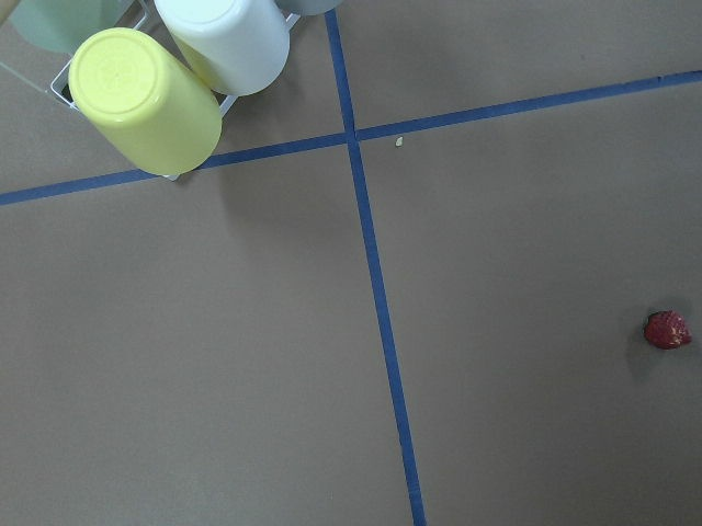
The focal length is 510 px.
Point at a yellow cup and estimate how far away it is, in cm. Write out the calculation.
Location: (145, 101)
Edge pixels: (81, 45), (206, 158)
Size in the image = √((206 − 81)² + (158 − 45)²) = 169 px
True size ≈ 9.8 cm
Depth = focal length × true size / size in the image = 510 × 9.8 / 169 = 29.6 cm
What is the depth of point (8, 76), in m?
0.441
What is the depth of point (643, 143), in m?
0.427
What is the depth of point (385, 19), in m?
0.437
